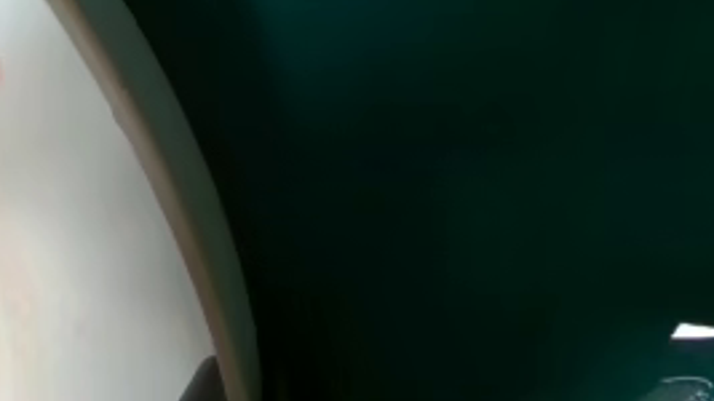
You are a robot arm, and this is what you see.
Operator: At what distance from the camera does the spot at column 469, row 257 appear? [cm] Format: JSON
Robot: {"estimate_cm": 9.0}
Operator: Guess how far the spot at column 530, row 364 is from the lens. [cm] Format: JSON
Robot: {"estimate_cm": 9.4}
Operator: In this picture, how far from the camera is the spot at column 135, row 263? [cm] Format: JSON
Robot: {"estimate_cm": 9.8}
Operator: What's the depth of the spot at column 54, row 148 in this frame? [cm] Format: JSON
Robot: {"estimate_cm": 9.5}
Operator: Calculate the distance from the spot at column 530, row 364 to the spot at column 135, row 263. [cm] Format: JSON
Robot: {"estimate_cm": 4.4}
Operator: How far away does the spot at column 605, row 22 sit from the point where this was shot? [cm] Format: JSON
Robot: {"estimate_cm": 7.7}
